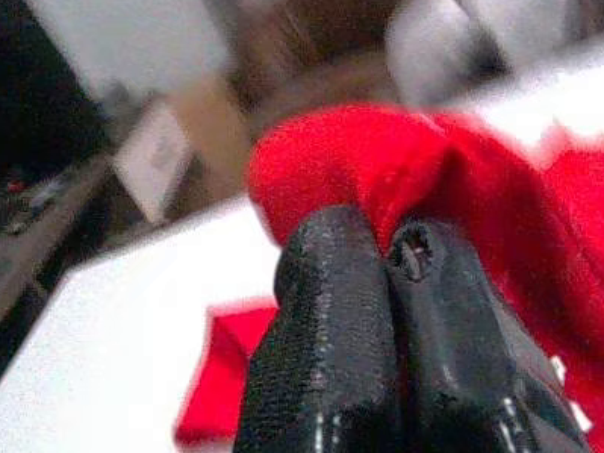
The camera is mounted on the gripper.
How far is the red cloth at pixel (414, 162) from me, looking through this camera?

89 millimeters

Could you estimate how far the point at (488, 202) is from the camera?

92 millimeters

How far do you reckon the red cloth at pixel (414, 162) is from the point at (306, 265)?

26 millimeters

Could you estimate how far the point at (595, 174) is from the camera?

399 millimeters

Please tell me the depth of the point at (306, 265) as seen from the camera.

73 millimeters

Of the point at (292, 165) and the point at (463, 334), which sits deeper in the scene?

the point at (292, 165)

